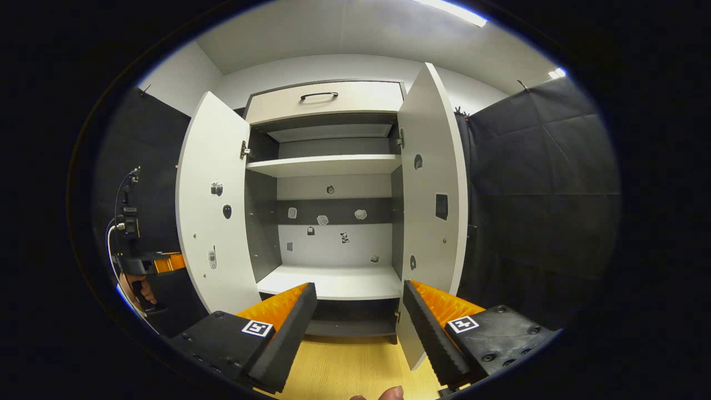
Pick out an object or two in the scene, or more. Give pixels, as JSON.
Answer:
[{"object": "pale wood floor", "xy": [345, 369]}, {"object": "lone white shoe cabinet", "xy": [327, 167]}, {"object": "ceiling strip light", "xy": [454, 10]}]

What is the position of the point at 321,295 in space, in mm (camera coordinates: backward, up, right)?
(-449, -300, -103)

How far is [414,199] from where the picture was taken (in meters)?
0.38

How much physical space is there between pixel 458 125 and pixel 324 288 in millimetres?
1336

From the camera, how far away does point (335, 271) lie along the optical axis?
0.67 m

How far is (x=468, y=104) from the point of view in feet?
3.30

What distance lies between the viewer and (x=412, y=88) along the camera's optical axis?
29.0 centimetres

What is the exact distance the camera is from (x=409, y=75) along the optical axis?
39.37 inches

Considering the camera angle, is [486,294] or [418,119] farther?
[486,294]

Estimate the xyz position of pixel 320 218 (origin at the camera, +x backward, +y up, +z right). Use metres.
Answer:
(-0.736, -0.066, -0.152)

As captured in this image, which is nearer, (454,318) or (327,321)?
(454,318)

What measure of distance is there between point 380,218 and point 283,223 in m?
0.42

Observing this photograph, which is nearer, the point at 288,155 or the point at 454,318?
the point at 454,318

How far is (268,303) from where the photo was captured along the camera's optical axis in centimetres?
10.1

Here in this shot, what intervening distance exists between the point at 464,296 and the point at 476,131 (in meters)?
1.26

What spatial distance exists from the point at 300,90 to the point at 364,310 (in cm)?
93.2

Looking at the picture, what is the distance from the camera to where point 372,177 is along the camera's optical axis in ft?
2.44

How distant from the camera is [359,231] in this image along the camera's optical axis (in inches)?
29.28
